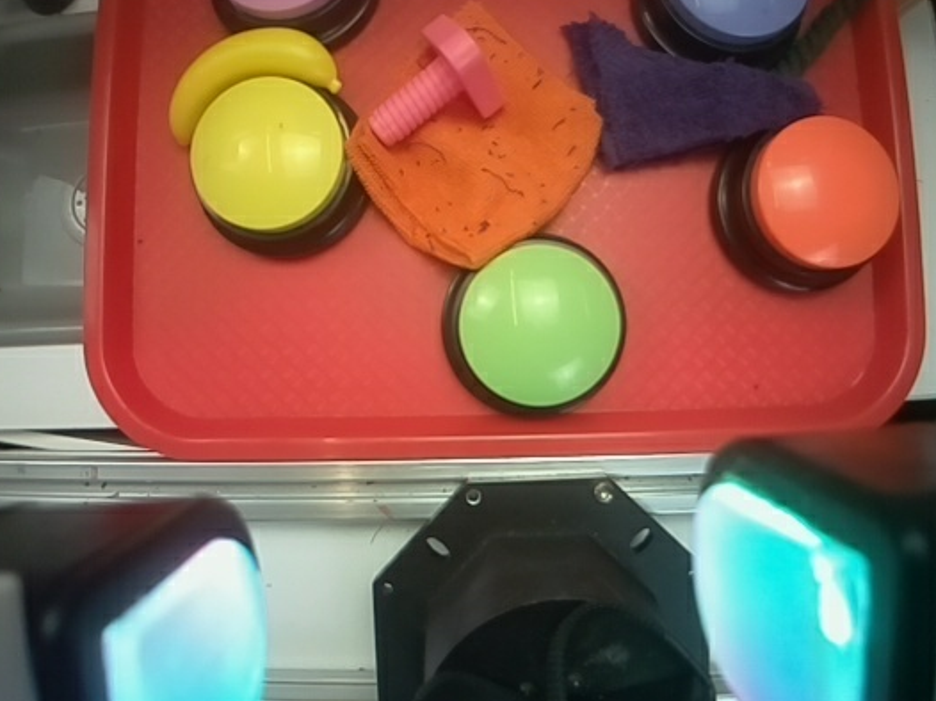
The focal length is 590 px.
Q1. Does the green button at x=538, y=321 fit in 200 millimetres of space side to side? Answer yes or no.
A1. Yes

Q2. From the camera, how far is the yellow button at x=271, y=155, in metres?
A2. 0.255 metres

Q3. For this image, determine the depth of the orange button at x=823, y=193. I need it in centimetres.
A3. 25.7 centimetres

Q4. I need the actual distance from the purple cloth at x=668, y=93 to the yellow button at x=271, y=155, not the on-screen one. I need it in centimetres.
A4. 18.5 centimetres

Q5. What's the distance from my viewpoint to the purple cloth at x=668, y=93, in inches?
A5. 10.8 inches

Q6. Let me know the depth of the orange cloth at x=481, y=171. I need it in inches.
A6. 10.6 inches

